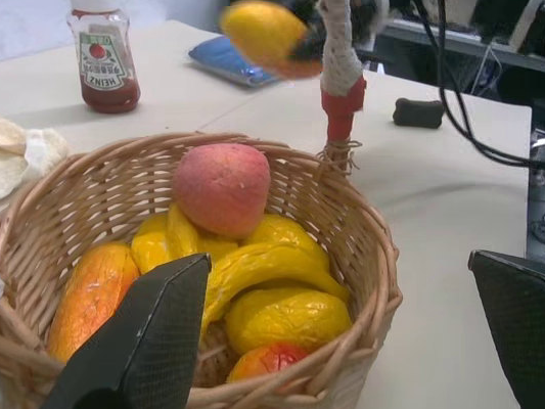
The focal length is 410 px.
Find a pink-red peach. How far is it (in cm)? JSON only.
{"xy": [221, 181], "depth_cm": 24.2}
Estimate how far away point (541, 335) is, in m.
0.073
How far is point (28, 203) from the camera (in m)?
0.194
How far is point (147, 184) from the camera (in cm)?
27.0
